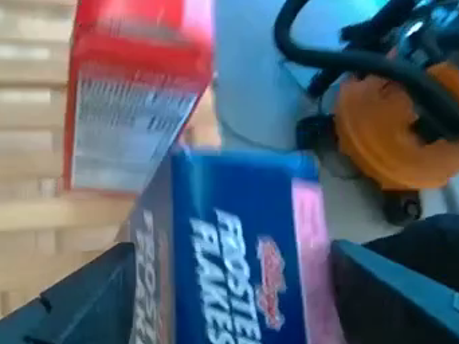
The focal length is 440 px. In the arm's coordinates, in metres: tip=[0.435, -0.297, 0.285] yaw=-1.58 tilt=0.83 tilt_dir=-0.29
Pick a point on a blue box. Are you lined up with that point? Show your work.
Blue box: at (228, 292)
Where the gripper would land if it went straight down: (239, 257)
Gap right in the picture: about -0.009 m
Gap up in the picture: about -0.012 m
Picture right, in the arm's axes = (cos(yaw), sin(yaw)) = (cos(-1.58), sin(-1.58)) = (-0.009, -1.000)
Picture up, in the arm's axes = (-sin(yaw), cos(yaw)) = (1.000, -0.009)
Move = gap right * picture right + gap up * picture up = -0.009 * (-0.009, -1.000) + (-0.012) * (1.000, -0.009) = (-0.012, 0.009) m
Target = tip + move = (0.435, -0.297) + (-0.012, 0.009) = (0.423, -0.288) m
Length of the move = sqrt((-0.012)^2 + 0.009^2) = 0.015 m
Lined up (within 0.02 m)? 0.015 < 0.02, so yes
